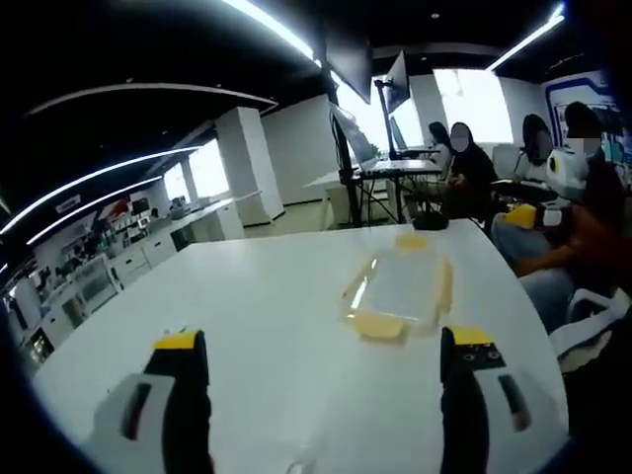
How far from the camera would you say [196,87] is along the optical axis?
212.5 cm

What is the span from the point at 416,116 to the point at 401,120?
38.2 cm

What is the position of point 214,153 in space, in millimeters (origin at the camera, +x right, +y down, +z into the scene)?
(-2741, -2154, 4630)

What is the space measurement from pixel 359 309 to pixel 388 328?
0.215ft

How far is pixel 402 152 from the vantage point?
1244 mm

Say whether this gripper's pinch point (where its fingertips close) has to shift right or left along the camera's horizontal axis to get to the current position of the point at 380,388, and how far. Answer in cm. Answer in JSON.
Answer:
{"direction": "right", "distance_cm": 6.4}

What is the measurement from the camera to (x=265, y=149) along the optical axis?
4.307 meters

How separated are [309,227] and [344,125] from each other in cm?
278.0

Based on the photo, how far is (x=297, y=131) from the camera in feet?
15.113

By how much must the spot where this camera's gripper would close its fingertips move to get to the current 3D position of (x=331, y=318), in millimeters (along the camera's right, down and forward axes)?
(19, 69, 161)

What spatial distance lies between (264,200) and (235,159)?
3.695ft

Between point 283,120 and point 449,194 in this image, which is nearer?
point 449,194

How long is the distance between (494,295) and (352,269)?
26.9cm

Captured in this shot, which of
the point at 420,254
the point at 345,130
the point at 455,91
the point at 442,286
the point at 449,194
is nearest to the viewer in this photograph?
the point at 442,286

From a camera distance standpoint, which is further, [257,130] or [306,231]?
[257,130]

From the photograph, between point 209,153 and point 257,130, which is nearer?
point 257,130

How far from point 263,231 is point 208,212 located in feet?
4.358

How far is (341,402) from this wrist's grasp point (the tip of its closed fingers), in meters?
0.122

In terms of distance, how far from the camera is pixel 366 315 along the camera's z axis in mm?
270

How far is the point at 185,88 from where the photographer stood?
6.507ft

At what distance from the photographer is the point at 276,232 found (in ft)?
11.693

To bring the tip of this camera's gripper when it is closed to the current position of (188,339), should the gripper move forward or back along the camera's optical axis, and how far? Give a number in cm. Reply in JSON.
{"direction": "back", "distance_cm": 4.3}

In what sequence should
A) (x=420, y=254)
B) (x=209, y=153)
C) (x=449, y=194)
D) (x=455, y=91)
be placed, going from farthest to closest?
(x=209, y=153)
(x=455, y=91)
(x=449, y=194)
(x=420, y=254)

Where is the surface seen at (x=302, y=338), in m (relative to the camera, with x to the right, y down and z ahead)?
(-0.024, 0.139, 0.260)

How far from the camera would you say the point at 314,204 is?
4929mm

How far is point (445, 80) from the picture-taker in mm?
3114

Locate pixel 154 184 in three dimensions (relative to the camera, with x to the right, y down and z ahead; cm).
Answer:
(-545.5, -171.6, 510.2)
